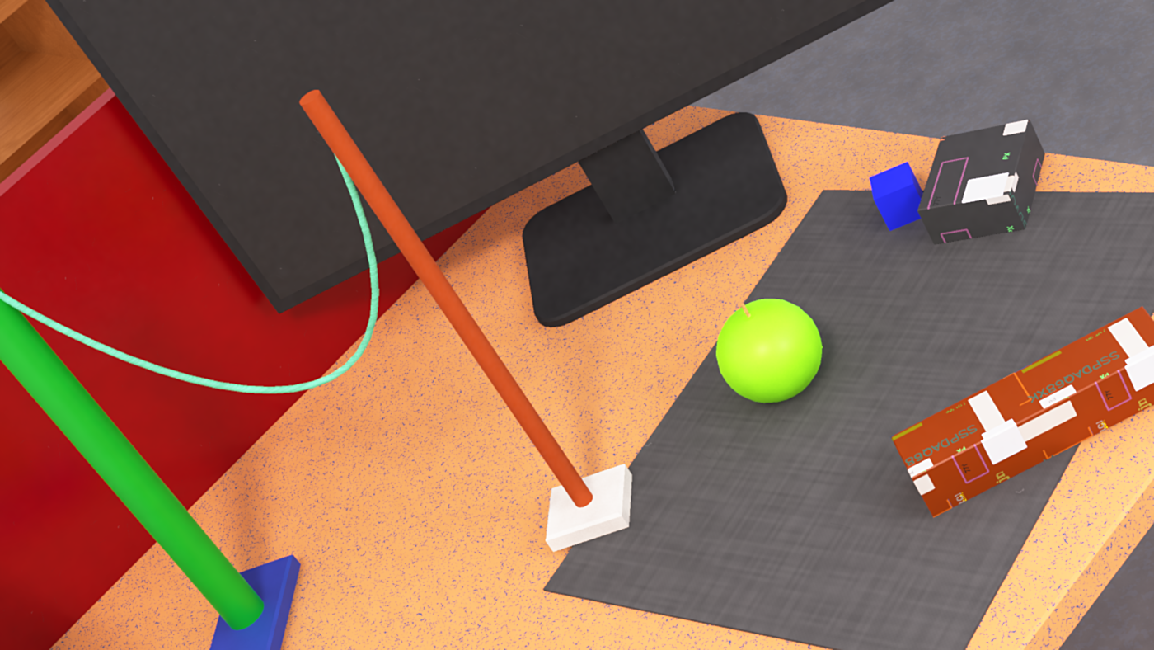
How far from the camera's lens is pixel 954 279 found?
4.593ft

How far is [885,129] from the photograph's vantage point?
2784 mm

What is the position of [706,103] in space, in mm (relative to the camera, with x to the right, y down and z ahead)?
(194, -334, 3072)

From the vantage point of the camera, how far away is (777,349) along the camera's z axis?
134.8 cm

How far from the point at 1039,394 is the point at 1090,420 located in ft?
0.112

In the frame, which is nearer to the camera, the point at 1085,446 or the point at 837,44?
the point at 1085,446

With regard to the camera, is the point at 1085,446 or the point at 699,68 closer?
the point at 1085,446

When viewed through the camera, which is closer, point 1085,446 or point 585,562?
point 1085,446

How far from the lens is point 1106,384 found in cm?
120.3

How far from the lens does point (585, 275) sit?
5.304 feet

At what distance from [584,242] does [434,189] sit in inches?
5.26

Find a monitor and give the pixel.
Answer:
(457, 124)

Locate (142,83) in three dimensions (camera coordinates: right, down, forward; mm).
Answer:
(-327, -181, 1532)

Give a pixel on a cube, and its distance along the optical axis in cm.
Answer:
(897, 195), 146.0 cm

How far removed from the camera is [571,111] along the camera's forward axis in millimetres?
1582

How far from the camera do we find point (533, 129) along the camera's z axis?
62.48 inches

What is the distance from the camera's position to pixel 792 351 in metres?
1.350

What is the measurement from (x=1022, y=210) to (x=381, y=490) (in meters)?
0.519

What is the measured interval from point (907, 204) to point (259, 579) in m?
0.547
